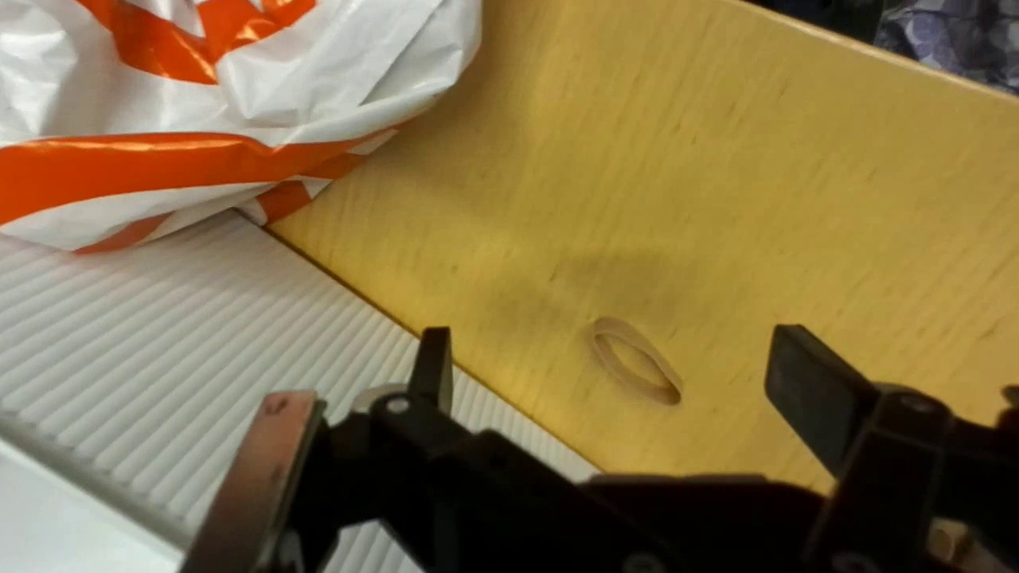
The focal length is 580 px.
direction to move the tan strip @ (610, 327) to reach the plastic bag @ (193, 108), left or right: left
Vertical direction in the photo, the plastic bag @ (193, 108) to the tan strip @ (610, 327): down.
